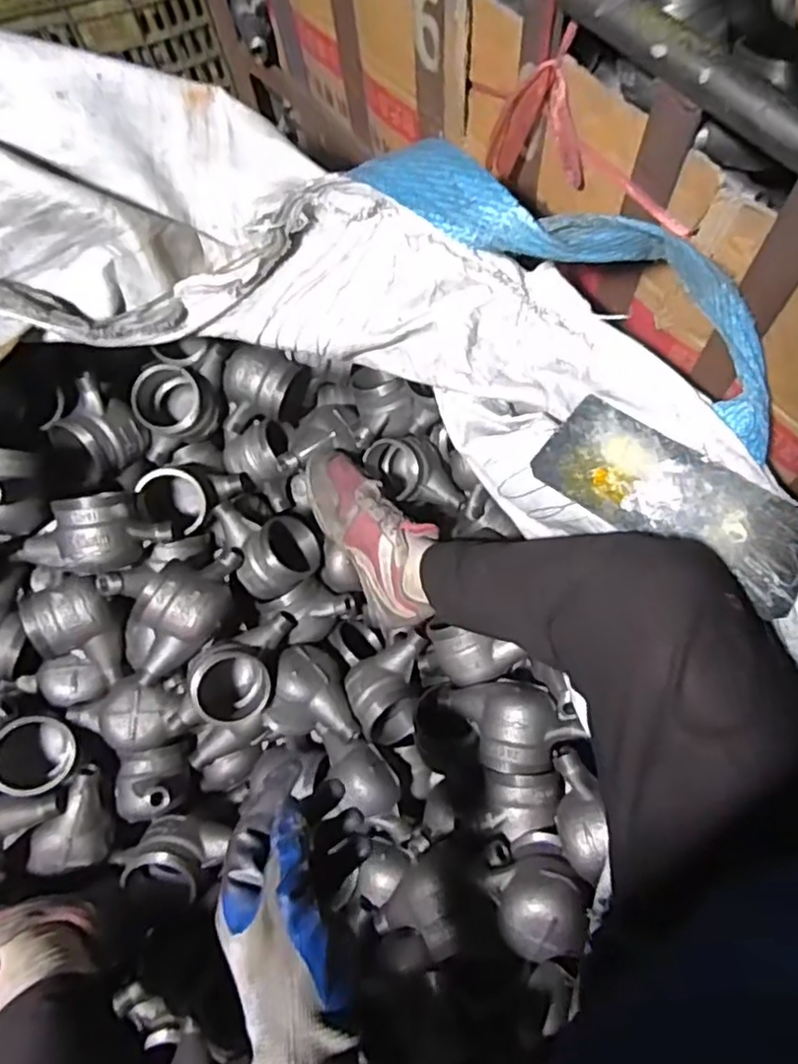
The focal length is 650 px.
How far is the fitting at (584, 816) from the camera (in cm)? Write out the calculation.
Endpoints: (569, 745), (592, 886)
Real span ≈ 12.8 cm
Apparent span = √((592 - 569)² + (886 - 745)²) = 143 px
Distance = focal length × real span / apparent span = 650 × 12.8 / 143 = 58.2 cm
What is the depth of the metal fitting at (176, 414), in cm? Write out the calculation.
Endpoints: (164, 364), (164, 464)
Real span ≈ 12.1 cm
Apparent span = 464 - 364 = 100 px
Distance = focal length × real span / apparent span = 650 × 12.1 / 100 = 78.7 cm
